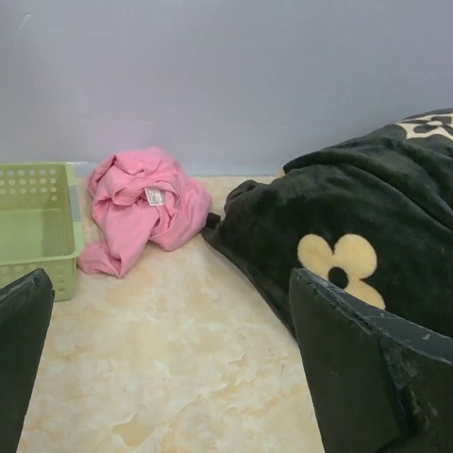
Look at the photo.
Is the fingertip distance to the bright pink soft cloth at x=134, y=222 shorter than 20 centimeters? (Y/N)
=> N
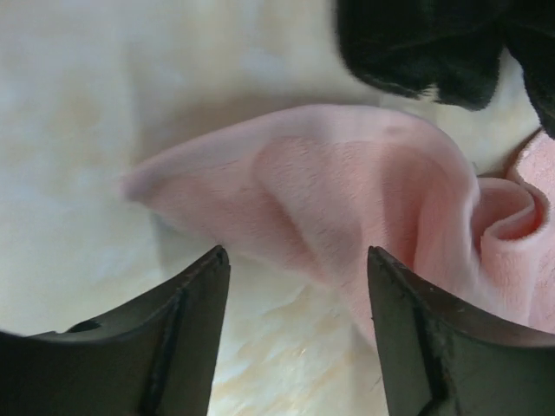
Is the fingertip distance to the bright pink soft cloth at x=315, y=182 shorter than 6.8 centimeters? (Y/N)
=> Y
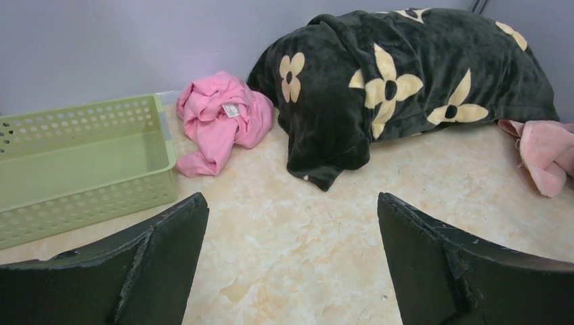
Is the fingertip distance to the bright pink soft cloth at x=214, y=130 shorter than 80 centimeters? (Y/N)
=> Y
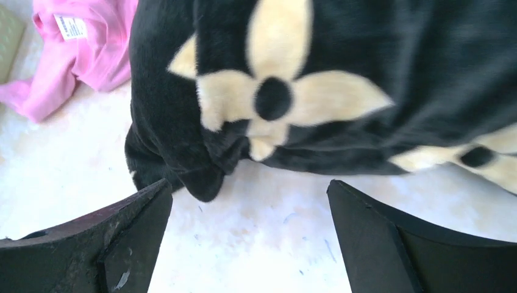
Is the fingertip distance to the small white label at x=71, y=24 shorter than 19 centimeters? (Y/N)
=> N
